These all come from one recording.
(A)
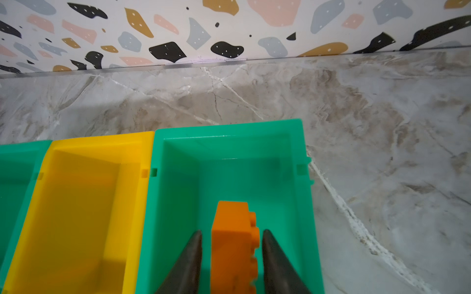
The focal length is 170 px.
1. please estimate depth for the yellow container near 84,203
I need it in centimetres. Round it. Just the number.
19
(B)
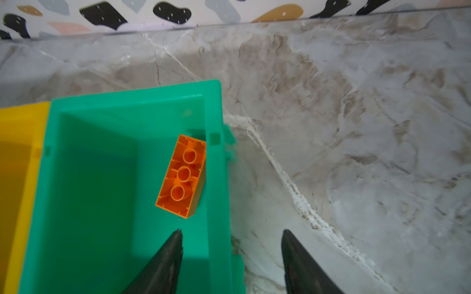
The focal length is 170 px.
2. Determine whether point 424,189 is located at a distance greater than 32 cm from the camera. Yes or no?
no
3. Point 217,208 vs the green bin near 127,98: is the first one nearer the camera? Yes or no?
yes
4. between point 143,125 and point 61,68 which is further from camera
point 61,68
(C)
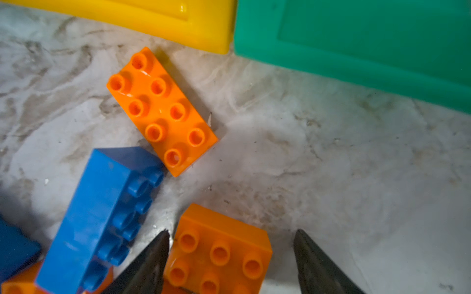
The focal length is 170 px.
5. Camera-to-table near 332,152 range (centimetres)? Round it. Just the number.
9
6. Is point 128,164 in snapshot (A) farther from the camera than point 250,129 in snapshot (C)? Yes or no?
yes
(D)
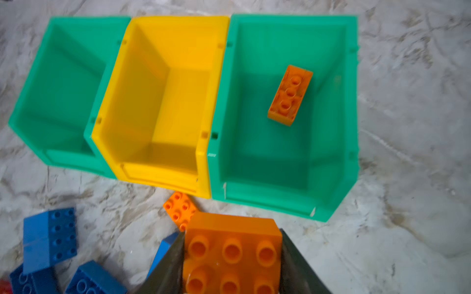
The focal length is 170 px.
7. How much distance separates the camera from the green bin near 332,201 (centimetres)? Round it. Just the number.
15
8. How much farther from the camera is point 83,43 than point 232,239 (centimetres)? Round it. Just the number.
16
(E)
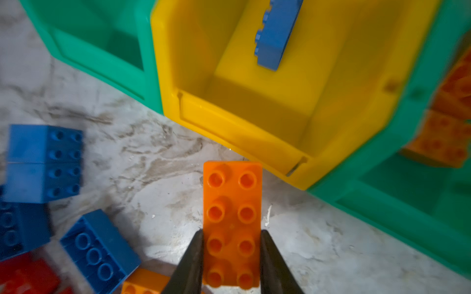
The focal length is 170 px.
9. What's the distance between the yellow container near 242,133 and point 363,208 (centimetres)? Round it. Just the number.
9
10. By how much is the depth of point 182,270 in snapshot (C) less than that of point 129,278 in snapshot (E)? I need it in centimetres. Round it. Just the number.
7
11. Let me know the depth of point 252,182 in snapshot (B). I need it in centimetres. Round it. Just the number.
16
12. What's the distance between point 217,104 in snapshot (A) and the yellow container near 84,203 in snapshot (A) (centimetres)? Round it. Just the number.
19
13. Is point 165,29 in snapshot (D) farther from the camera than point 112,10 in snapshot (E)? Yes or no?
yes
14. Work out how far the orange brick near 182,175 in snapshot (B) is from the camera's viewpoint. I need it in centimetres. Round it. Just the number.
15
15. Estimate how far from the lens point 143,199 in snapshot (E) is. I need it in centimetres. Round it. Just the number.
16
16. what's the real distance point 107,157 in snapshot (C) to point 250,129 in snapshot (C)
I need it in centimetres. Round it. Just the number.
7
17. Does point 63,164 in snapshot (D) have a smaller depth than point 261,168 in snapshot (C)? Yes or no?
no
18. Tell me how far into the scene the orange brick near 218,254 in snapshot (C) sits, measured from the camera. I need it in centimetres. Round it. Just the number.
8
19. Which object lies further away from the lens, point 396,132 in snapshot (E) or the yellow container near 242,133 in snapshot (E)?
yellow container near 242,133 in snapshot (E)
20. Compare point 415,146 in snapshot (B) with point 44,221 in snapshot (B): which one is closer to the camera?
point 44,221 in snapshot (B)
